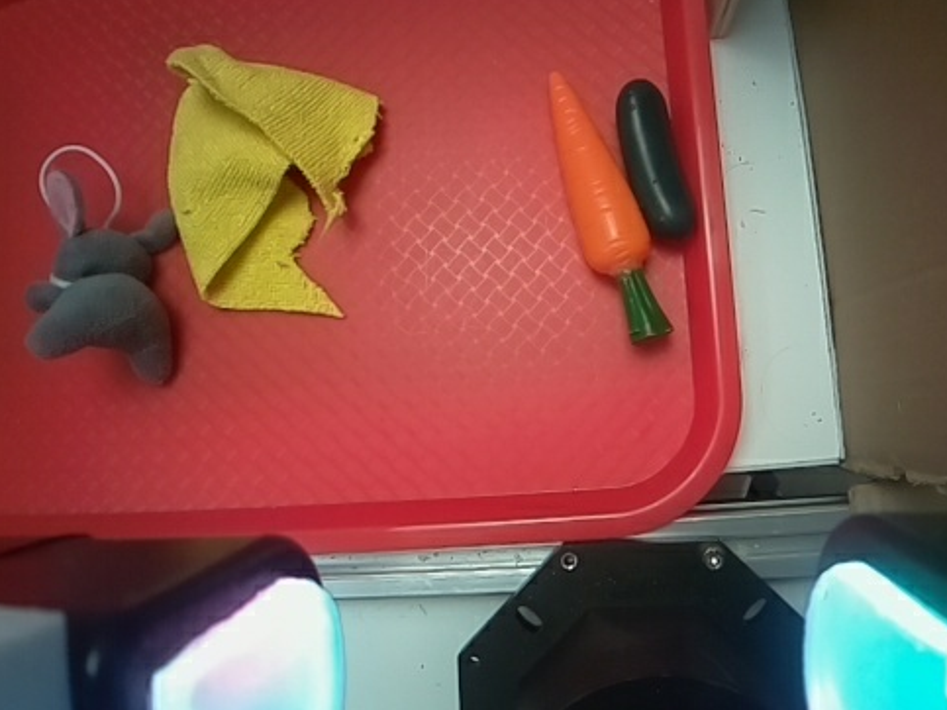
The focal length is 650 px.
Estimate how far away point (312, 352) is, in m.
0.287
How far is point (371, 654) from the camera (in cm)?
28.6
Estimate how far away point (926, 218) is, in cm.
21.1
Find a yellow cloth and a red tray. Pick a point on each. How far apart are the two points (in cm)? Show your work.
Yellow cloth: pixel (251, 187), depth ≈ 27.2 cm
Red tray: pixel (714, 216), depth ≈ 28.1 cm
Gap in the image plane ≈ 19.9 cm
Depth gap = 28.1 − 27.2 = 0.9 cm
Straight-line distance = √(gap in the image plane² + depth gap²) = √(19.9² + 0.9²) = 19.9 cm
